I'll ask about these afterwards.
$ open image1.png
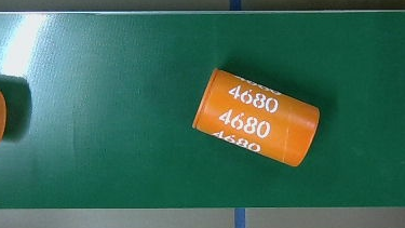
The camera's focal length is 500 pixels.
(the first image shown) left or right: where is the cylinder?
Right

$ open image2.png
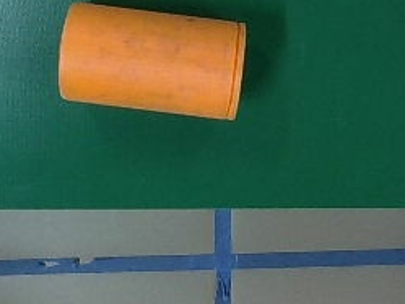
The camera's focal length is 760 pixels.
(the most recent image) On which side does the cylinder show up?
Left

